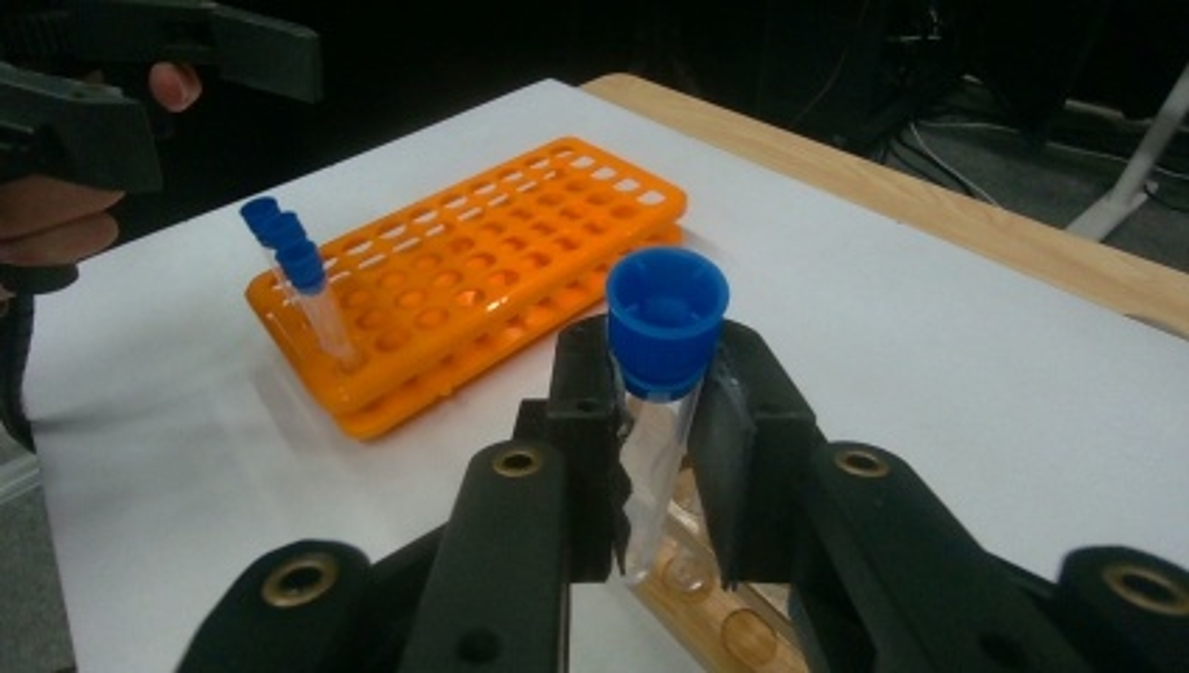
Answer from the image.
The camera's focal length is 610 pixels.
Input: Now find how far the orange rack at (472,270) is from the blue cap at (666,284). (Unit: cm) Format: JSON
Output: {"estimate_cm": 27.8}
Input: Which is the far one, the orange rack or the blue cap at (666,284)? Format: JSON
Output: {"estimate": "orange rack"}
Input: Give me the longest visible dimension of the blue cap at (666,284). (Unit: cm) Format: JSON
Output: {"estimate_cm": 1.9}
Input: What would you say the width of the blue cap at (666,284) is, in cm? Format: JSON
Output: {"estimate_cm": 1.2}
